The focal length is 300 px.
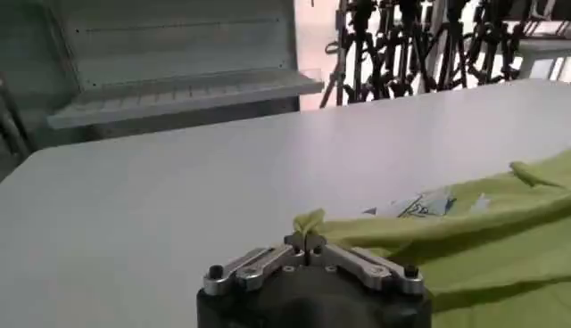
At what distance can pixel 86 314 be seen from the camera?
213mm

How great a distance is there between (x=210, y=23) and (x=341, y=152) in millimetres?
1050

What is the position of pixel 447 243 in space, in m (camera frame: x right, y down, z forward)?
(0.136, 0.065, 0.248)

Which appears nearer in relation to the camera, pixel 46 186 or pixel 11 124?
pixel 46 186

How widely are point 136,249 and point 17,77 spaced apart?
0.839 m

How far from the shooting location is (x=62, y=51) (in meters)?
1.081

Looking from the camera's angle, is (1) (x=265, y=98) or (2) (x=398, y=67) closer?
(1) (x=265, y=98)

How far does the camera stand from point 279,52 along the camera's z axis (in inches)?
53.40

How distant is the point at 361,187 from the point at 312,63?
1.220 m

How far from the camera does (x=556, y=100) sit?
627 millimetres

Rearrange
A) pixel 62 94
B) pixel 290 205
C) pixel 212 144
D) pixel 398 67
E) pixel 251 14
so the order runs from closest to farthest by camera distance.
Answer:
1. pixel 290 205
2. pixel 212 144
3. pixel 62 94
4. pixel 251 14
5. pixel 398 67

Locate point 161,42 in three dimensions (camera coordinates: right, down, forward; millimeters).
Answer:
(-508, -508, 1186)

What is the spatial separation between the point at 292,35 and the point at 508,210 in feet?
4.138

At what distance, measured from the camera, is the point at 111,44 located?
3.719 feet

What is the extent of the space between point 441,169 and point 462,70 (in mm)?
1372

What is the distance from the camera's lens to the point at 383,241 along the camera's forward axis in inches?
9.29

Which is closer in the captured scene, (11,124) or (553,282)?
(553,282)

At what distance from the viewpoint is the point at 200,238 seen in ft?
0.920

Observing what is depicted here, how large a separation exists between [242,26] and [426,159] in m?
1.111

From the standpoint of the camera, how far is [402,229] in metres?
0.243

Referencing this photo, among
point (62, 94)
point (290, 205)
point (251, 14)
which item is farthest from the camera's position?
point (251, 14)

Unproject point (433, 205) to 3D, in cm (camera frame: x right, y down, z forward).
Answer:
(14.8, 3.8, 29.7)

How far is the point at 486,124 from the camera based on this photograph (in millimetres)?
513
